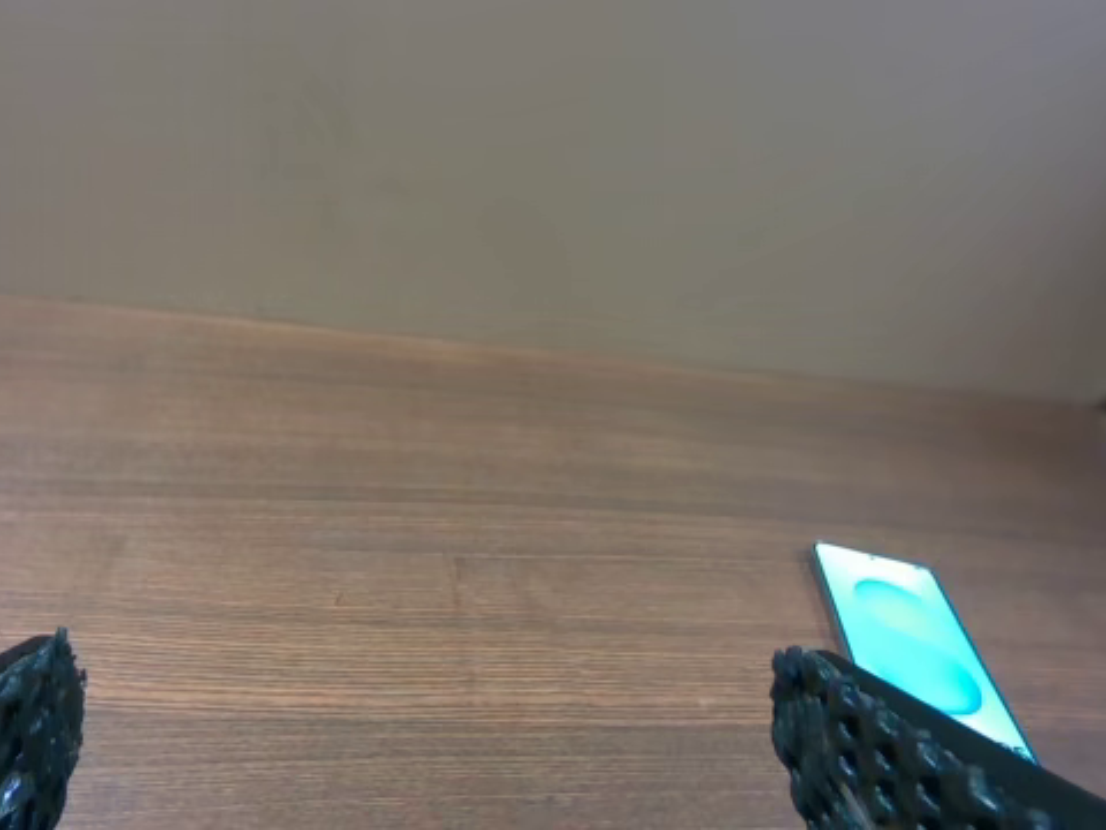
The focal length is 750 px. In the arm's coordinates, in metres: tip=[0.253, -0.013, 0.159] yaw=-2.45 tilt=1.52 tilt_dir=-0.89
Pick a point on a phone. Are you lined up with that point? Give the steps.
Phone: pixel (906, 642)
Where the gripper would land, going straight down: below the image
Gap right in the image ≈ 0.261 m
Gap up in the image ≈ 0.206 m
Image right, in the arm's axes = (cos(yaw), sin(yaw)) = (cos(-2.45), sin(-2.45)) = (-0.770, -0.638)
Image up, in the arm's axes = (-sin(yaw), cos(yaw)) = (0.638, -0.770)
Move = gap right × image right + gap up × image up = 0.261 × (-0.770, -0.638) + 0.206 × (0.638, -0.770) = (-0.070, -0.325) m
New position = tip + move = (0.253, -0.013) + (-0.070, -0.325) = (0.183, -0.338) m
Distance to move = √((-0.070)² + (-0.325)²) = 0.332 m
Lined up (within 0.02 m)? 0.332 ≥ 0.02, so no
